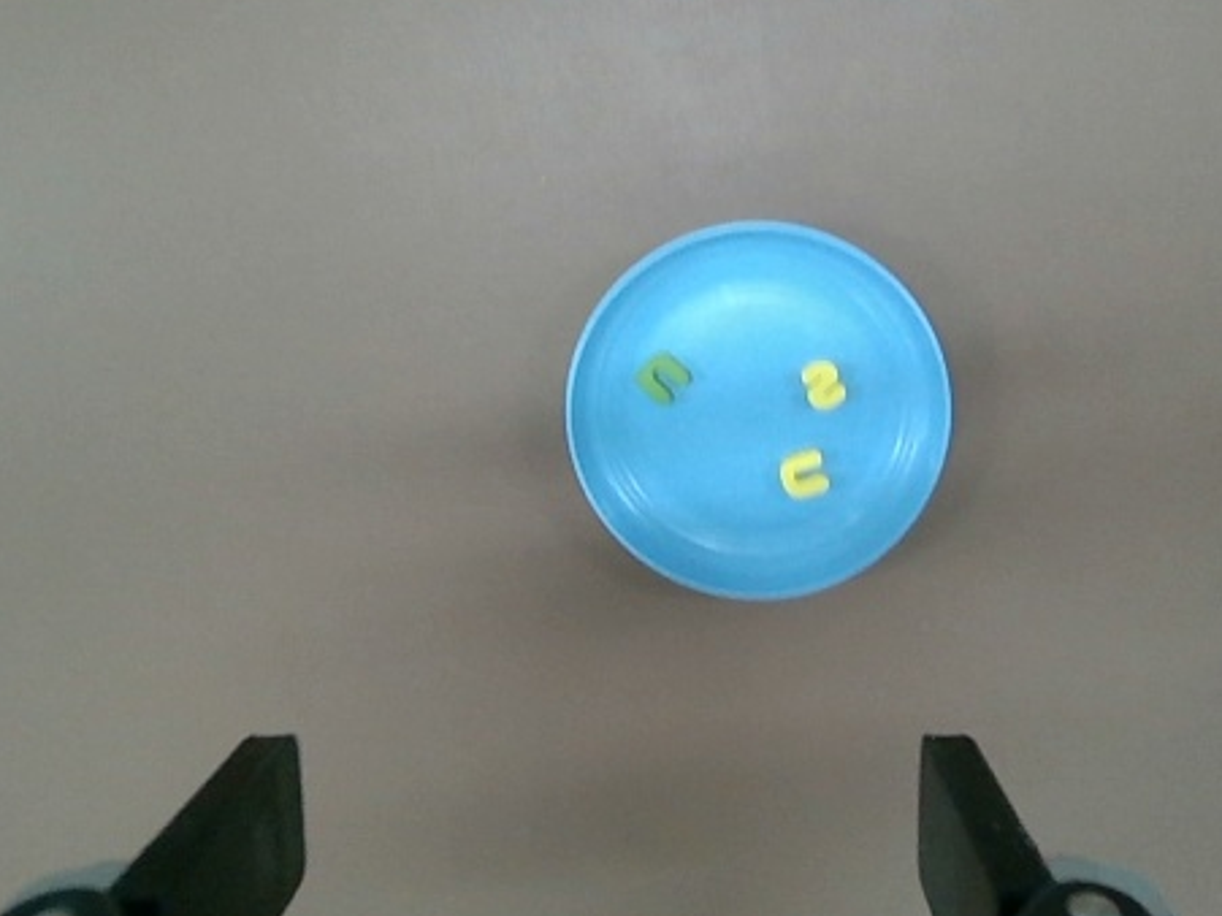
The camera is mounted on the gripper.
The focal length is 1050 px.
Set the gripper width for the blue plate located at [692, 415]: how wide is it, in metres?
0.196 metres
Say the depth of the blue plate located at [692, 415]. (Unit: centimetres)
55.9 centimetres
